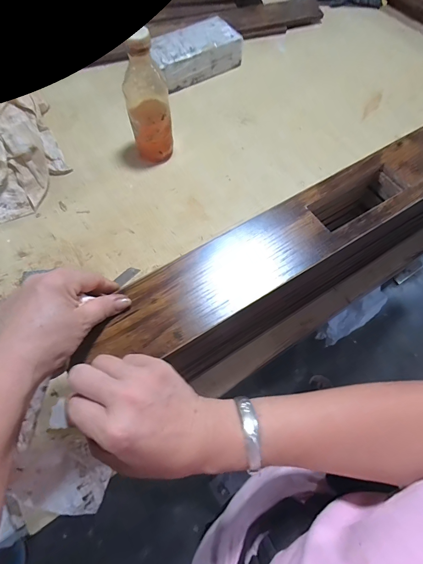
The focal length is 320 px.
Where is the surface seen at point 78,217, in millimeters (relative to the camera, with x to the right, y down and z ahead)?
(-233, -114, 567)

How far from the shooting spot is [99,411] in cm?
23.1

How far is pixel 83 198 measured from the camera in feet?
1.920

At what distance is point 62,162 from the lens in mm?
598

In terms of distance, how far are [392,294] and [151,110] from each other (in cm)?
124.0

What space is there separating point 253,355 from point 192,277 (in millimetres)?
191

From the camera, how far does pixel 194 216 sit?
562 mm

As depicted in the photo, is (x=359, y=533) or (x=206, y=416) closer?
(x=359, y=533)

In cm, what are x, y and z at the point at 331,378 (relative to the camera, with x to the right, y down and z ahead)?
(47.3, 38.1, 127.7)

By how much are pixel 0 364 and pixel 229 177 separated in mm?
484

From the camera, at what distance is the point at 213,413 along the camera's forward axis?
26.5 centimetres

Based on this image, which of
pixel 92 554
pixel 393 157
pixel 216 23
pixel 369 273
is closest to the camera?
pixel 393 157

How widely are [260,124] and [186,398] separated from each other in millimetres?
596

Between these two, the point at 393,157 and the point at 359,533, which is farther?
the point at 393,157

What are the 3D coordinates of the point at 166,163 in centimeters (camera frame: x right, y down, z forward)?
(-8.4, -22.2, 60.8)

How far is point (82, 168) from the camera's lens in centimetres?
61.3

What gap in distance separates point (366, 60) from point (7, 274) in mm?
930

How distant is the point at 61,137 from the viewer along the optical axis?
64.9cm

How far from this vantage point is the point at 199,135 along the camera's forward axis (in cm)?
63.4

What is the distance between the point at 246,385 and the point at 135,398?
1.011 meters

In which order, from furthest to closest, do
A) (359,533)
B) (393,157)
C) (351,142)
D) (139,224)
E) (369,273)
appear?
(351,142) → (139,224) → (369,273) → (393,157) → (359,533)

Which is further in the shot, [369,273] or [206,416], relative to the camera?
[369,273]

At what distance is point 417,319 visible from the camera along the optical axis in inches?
53.95
